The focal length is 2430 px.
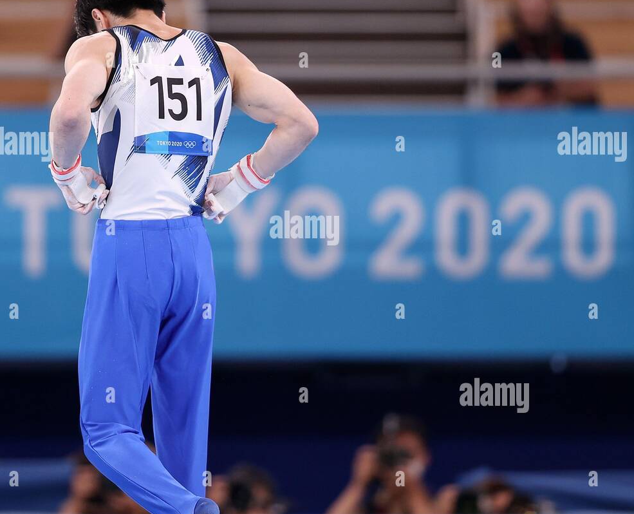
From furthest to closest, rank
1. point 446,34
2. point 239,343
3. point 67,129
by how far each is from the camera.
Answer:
point 446,34 → point 239,343 → point 67,129

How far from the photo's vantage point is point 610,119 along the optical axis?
462 inches

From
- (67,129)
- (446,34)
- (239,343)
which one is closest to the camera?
(67,129)

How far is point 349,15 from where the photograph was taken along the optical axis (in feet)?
49.5

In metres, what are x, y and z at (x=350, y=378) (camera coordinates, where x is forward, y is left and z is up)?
(12.47, -0.17, -0.62)

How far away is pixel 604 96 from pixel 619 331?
2.36 m

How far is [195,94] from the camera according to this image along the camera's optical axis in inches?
318

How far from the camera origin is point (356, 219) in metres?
11.8

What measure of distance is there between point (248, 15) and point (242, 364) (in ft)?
12.8

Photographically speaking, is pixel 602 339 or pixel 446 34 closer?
pixel 602 339

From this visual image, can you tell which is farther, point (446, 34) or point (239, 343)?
point (446, 34)

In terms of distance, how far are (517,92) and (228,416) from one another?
230cm

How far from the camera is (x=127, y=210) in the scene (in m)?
7.97

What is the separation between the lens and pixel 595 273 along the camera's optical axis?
11859mm

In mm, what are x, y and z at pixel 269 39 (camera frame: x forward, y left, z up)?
(14875, 292, 1330)

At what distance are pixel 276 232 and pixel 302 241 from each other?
0.15 meters

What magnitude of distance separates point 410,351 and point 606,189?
123 cm

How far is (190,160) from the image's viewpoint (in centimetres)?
813

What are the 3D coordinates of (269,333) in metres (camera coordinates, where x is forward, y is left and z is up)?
(11.70, 0.23, -0.37)

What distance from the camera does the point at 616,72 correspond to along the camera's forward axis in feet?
38.1

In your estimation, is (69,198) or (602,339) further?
(602,339)

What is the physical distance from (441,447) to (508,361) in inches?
33.5

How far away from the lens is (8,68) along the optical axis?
449 inches
